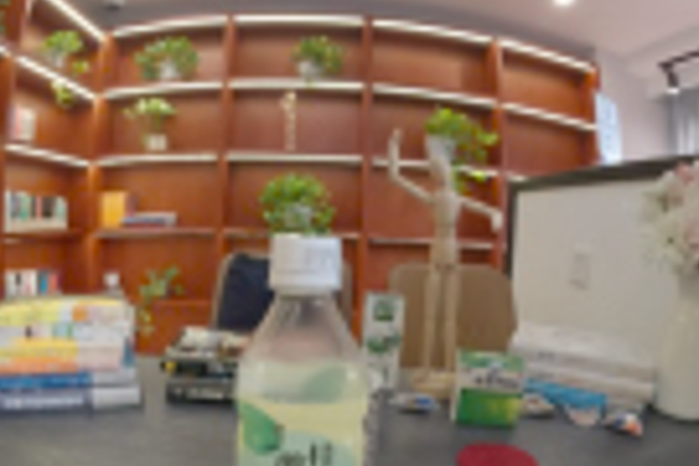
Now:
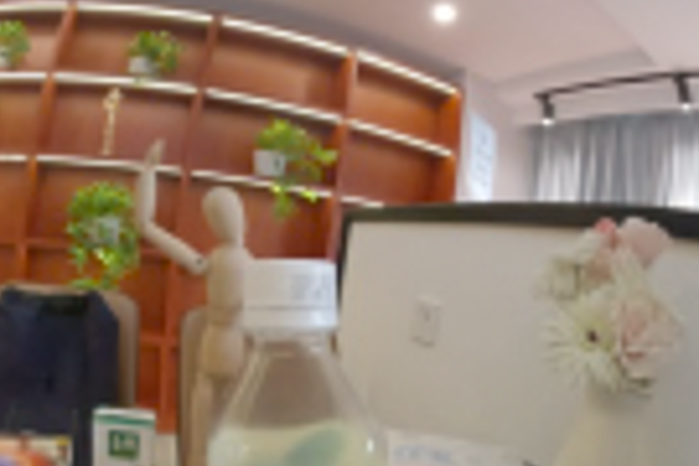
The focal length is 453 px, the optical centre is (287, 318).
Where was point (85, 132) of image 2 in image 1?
[267, 130]
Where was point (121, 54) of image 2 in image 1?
[288, 59]
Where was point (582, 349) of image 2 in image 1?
[663, 247]
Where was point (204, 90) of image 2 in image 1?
[370, 86]
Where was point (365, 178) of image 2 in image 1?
[525, 156]
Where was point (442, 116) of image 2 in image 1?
[583, 93]
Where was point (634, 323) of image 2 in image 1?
[692, 225]
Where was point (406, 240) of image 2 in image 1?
[561, 202]
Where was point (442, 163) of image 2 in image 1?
[589, 136]
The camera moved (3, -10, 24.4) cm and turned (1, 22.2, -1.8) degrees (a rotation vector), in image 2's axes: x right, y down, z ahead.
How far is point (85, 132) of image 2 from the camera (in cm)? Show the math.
Same point in image 1: (267, 130)
Lens distortion: too large to triangulate
Depth by eye: about 203.8 cm
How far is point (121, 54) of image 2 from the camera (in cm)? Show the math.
Same point in image 1: (288, 59)
Lens distortion: too large to triangulate
Depth by eye: about 199.3 cm
